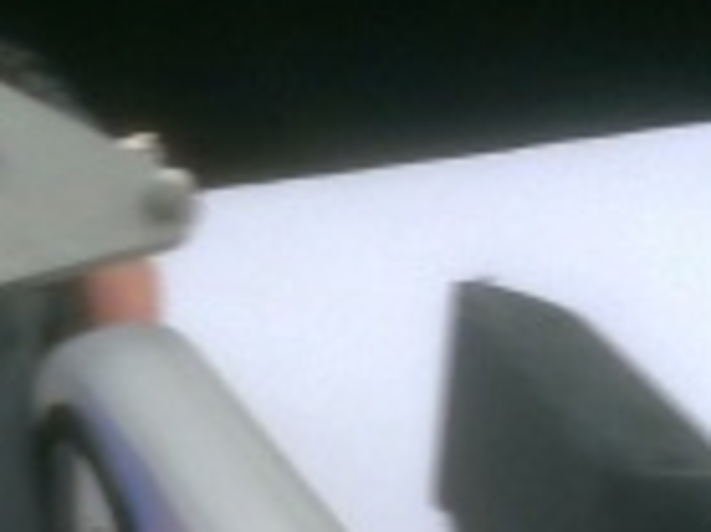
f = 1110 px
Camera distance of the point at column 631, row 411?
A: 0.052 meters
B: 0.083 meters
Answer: B
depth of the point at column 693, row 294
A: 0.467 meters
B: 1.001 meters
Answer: A
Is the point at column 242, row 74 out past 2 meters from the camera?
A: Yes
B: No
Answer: B
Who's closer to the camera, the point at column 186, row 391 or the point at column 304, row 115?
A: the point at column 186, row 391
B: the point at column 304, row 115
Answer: A
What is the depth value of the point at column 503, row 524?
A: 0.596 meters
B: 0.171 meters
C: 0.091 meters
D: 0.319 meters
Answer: C
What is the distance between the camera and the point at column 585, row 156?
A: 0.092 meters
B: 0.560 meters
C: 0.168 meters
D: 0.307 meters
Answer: B
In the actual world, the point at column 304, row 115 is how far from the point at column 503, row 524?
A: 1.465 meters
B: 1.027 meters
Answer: B
